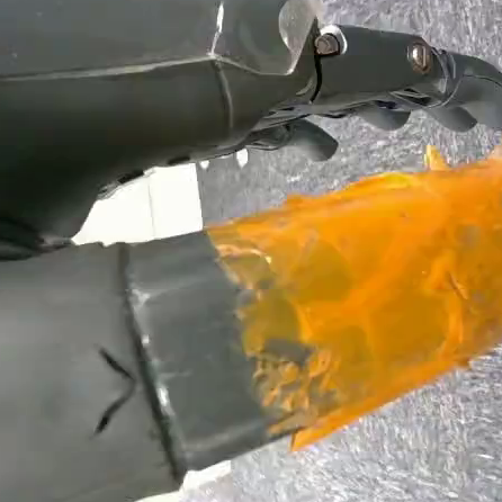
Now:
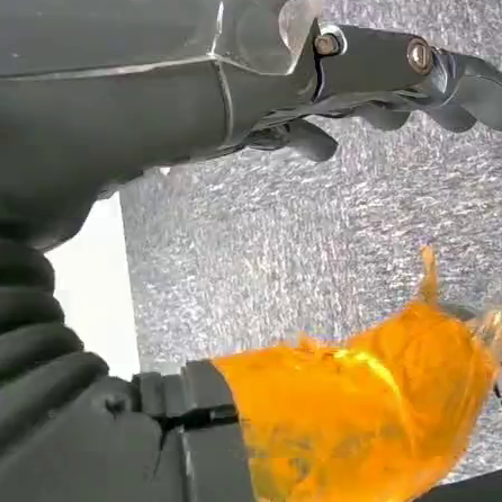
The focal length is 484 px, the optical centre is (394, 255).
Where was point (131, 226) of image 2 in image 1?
[208, 217]
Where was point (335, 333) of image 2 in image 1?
hidden
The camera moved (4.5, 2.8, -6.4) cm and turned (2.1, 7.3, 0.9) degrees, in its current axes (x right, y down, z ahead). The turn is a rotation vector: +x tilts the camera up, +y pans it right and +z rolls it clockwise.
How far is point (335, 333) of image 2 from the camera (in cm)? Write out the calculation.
Same point in image 1: hidden, so can't triangulate
Depth ≈ 85.9 cm
